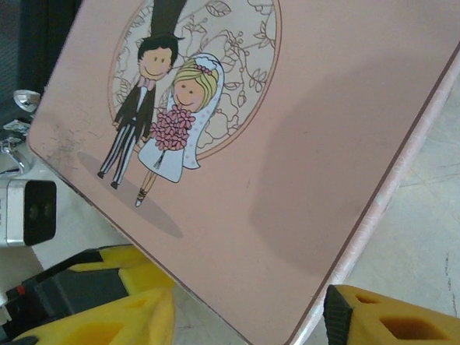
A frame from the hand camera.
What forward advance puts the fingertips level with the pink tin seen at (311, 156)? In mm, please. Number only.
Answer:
55
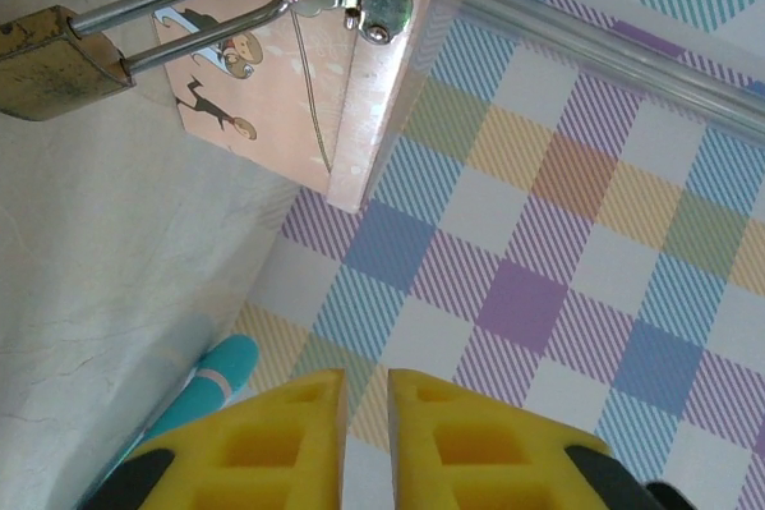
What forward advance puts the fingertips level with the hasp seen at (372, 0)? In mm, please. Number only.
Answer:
54
